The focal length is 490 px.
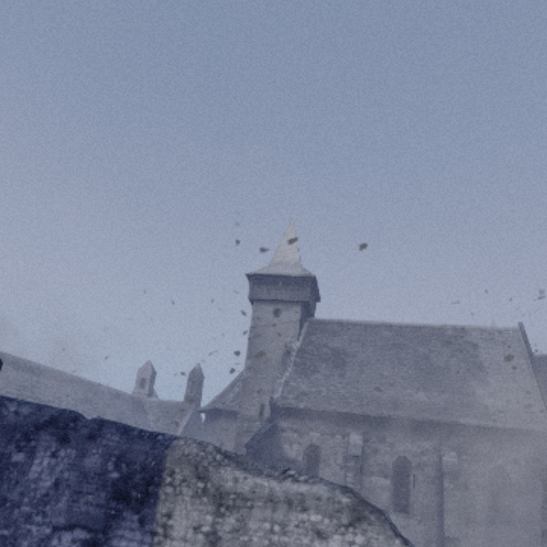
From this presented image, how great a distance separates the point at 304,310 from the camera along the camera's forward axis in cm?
3112

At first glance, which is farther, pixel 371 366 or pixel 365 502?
pixel 371 366

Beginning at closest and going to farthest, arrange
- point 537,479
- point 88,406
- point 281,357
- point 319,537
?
point 319,537 → point 537,479 → point 281,357 → point 88,406

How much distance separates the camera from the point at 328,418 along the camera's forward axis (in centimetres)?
2433

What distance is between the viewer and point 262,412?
27.5 meters

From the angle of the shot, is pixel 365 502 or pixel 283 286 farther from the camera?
pixel 283 286

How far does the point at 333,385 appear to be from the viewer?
25.7m

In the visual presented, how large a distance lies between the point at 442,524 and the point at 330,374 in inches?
356

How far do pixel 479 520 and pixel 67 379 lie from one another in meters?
30.7

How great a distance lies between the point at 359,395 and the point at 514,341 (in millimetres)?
9785

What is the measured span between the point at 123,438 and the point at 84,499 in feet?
3.42

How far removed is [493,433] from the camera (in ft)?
74.6

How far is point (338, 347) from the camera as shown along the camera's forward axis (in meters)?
28.4

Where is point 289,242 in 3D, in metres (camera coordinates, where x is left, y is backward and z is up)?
(-1.02, -33.03, 1.88)

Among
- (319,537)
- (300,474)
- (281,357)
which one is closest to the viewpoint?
(319,537)

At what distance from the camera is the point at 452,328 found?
29.0m

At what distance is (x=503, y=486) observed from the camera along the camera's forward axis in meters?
22.0

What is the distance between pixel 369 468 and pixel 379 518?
18.6 meters

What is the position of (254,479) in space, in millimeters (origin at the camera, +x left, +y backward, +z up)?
(271, -6558, -2916)

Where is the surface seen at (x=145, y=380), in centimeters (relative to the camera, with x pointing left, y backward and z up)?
(1412, -5192, -1199)

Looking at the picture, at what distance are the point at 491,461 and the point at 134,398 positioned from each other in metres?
35.7

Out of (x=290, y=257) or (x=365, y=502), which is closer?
(x=365, y=502)

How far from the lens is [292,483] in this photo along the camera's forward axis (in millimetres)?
6520
